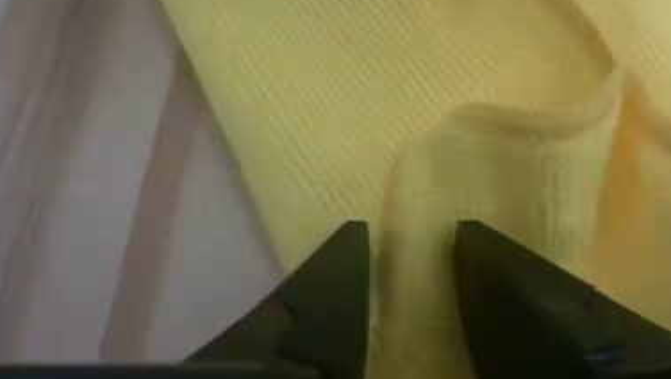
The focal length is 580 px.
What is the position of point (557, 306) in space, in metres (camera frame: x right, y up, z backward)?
(0.027, -0.014, -0.071)

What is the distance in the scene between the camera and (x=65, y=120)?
0.129 m

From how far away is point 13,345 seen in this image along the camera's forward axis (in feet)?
0.381

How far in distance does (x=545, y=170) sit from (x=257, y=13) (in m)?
0.074

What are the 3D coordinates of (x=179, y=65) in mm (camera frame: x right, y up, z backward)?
(-36, 29, -133)

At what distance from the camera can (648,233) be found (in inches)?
4.70

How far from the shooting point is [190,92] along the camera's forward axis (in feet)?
0.431

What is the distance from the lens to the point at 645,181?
12.3cm

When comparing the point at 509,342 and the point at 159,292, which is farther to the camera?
the point at 159,292

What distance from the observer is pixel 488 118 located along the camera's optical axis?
124 mm

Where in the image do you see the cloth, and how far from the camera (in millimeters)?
[405, 261], 117 millimeters

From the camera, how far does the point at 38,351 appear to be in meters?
0.116

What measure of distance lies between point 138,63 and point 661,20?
0.124 m

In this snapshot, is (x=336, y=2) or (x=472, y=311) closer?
(x=472, y=311)

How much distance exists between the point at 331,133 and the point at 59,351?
0.225 ft

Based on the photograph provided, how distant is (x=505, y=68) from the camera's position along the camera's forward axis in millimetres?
130

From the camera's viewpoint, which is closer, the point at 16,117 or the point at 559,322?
the point at 559,322
